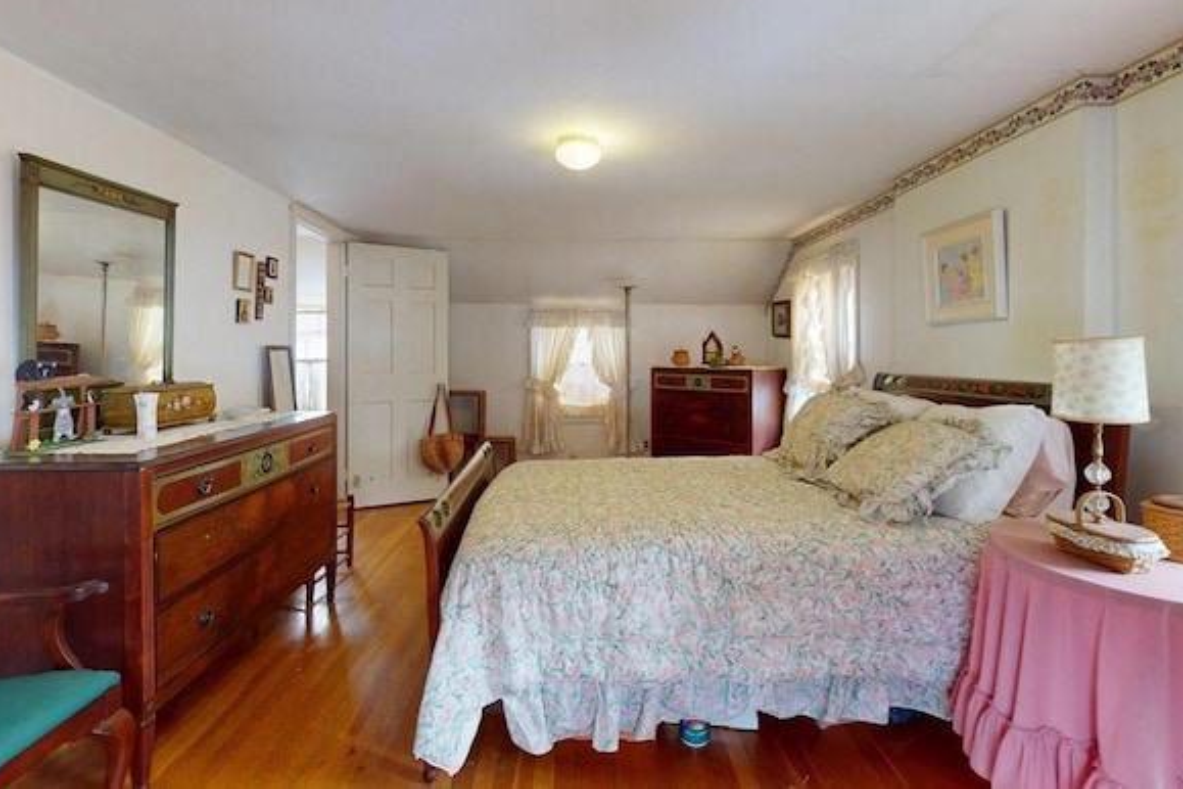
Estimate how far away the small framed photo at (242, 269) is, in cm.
300.2
